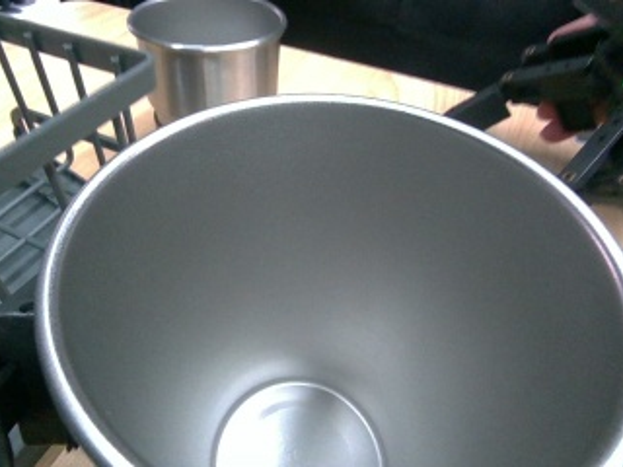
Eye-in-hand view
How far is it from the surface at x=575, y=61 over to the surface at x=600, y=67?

1.7 centimeters

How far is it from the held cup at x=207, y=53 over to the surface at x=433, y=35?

97.0 centimeters

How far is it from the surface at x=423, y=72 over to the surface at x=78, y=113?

108.6 centimeters

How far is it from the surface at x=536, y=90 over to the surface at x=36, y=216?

27.6 centimeters

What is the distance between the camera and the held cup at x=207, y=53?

18.3 centimeters

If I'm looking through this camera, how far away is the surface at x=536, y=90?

26.2 centimeters

